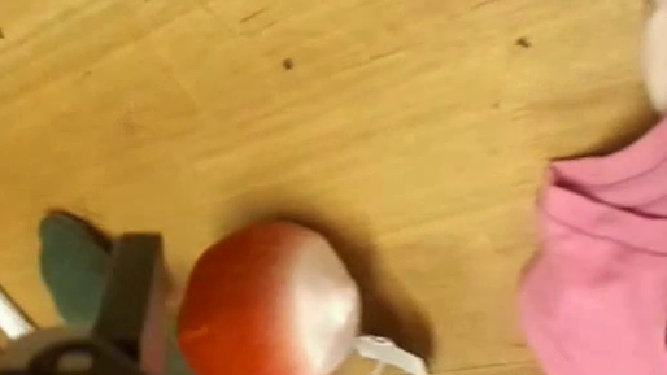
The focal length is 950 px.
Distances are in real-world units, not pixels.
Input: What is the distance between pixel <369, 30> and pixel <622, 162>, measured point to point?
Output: distance from pixel <369, 30> to pixel <622, 162> is roughly 10 cm
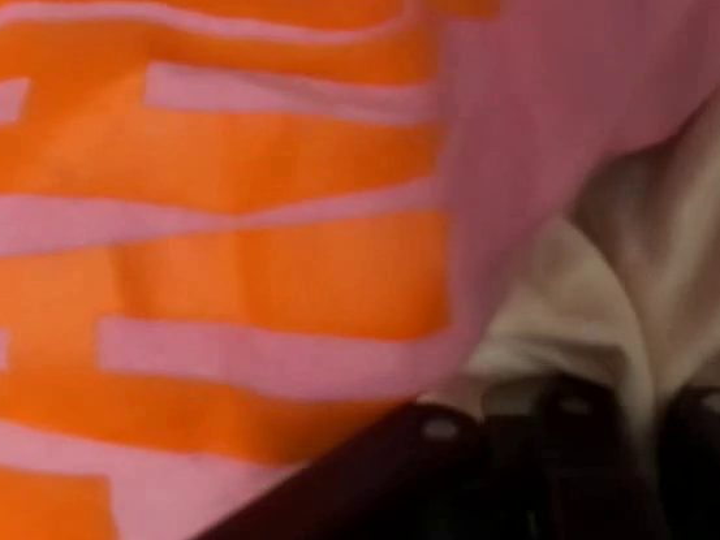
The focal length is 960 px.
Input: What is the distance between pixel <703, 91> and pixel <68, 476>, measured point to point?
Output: distance from pixel <703, 91> to pixel <68, 476> is roughly 13 cm
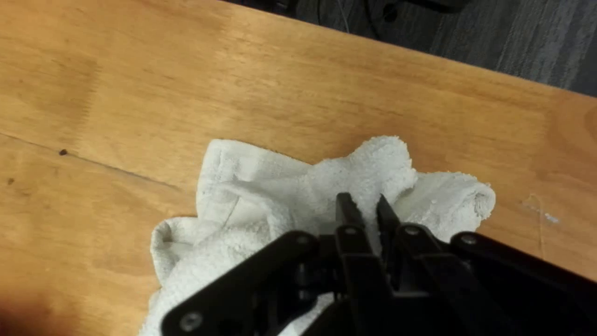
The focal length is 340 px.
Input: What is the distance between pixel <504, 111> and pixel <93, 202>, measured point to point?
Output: distance from pixel <504, 111> to pixel <93, 202> is roughly 31 cm
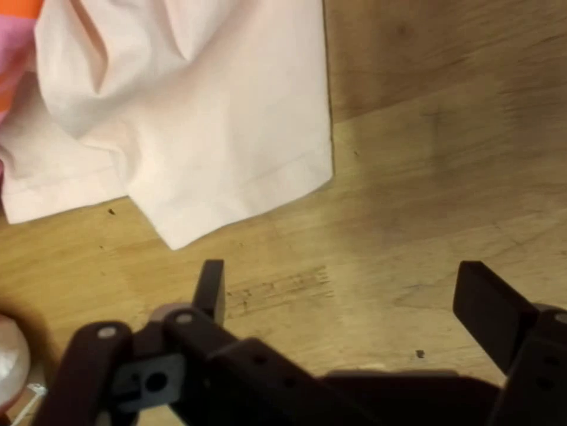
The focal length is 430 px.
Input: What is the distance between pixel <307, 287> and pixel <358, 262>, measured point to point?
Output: distance from pixel <307, 287> to pixel <358, 262> is roughly 4 cm
